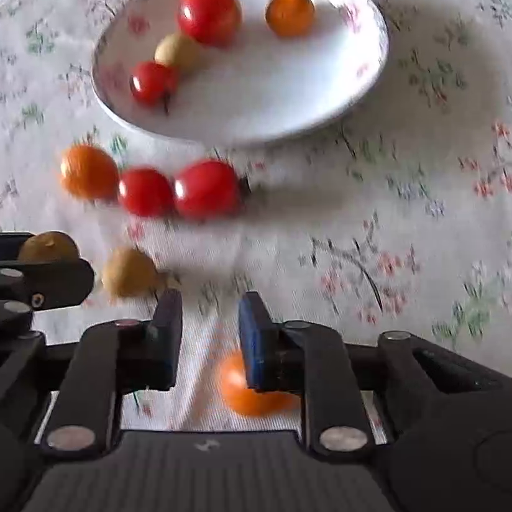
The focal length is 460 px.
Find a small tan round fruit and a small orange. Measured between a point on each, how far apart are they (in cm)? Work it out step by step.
Small tan round fruit: at (179, 53), depth ≈ 27.8 cm
Small orange: at (90, 176), depth ≈ 24.2 cm
Difference in the image plane ≈ 9.0 cm
Depth difference = 27.8 - 24.2 = 3.6 cm
Straight-line distance = sqrt(difference in the image plane^2 + depth difference^2) = sqrt(9.0^2 + 3.6^2) = 9.7 cm
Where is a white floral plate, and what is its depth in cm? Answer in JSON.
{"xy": [266, 89], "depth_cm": 27.7}
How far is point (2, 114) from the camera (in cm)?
31.5
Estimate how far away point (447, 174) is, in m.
0.227
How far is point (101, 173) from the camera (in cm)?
24.4
